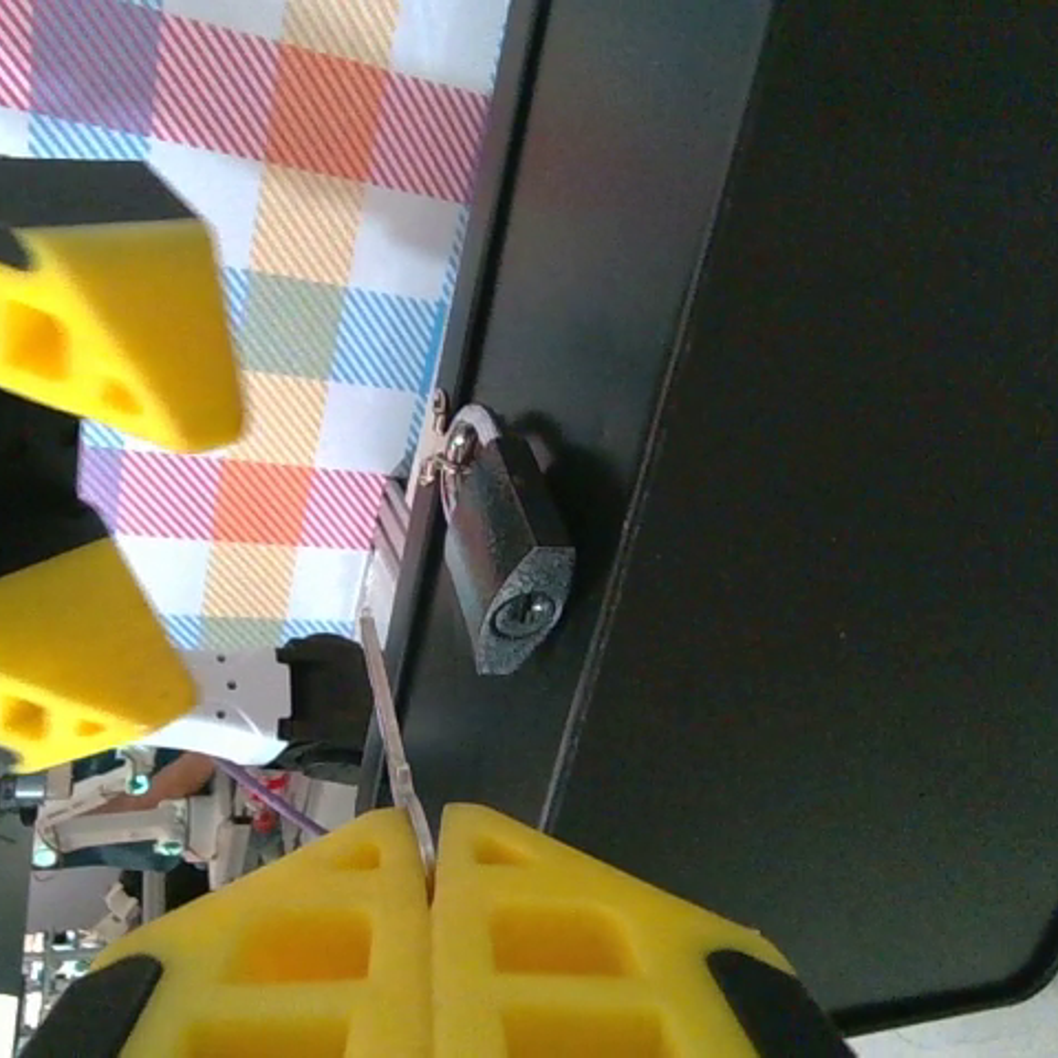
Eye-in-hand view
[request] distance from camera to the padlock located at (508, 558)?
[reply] Somewhere near 14.0 cm.
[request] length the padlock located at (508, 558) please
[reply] Around 5.0 cm long.
